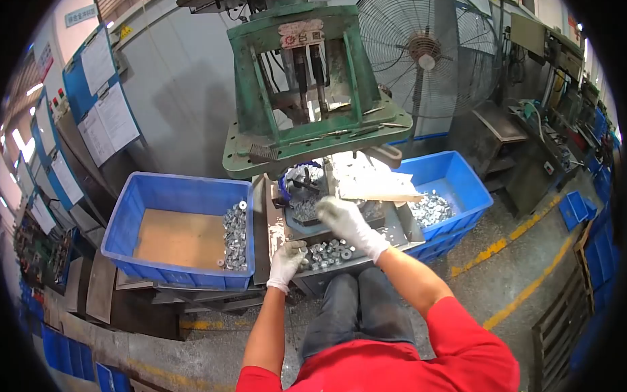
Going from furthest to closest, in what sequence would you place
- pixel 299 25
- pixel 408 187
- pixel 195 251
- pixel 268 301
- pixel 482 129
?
1. pixel 482 129
2. pixel 195 251
3. pixel 408 187
4. pixel 268 301
5. pixel 299 25

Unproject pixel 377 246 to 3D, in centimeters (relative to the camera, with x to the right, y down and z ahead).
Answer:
(13.6, 10.6, 41.7)

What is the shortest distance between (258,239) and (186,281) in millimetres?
310

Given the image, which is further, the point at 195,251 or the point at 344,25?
the point at 195,251

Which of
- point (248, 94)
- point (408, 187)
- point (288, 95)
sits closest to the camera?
point (248, 94)

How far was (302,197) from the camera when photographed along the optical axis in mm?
612

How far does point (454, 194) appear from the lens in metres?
0.937

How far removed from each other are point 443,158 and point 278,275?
97.6 cm

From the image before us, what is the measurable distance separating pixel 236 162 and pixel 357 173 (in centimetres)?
39.8

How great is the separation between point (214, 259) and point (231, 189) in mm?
281

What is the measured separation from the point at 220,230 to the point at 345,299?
555 mm

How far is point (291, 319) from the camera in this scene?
107.2cm

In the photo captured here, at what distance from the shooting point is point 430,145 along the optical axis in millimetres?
1648

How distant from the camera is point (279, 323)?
0.410 metres

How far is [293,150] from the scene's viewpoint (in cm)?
35.4

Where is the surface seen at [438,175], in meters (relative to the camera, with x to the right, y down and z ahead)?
(0.694, -0.112, 0.992)

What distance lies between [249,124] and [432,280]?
478mm

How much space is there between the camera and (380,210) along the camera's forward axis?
57.9 cm

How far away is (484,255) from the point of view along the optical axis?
3.429ft

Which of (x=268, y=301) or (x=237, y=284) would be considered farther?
(x=237, y=284)

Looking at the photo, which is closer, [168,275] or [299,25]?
[299,25]

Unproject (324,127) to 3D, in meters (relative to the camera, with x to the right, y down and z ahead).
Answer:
(0.021, -0.126, 0.365)

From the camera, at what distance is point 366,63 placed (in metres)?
0.324
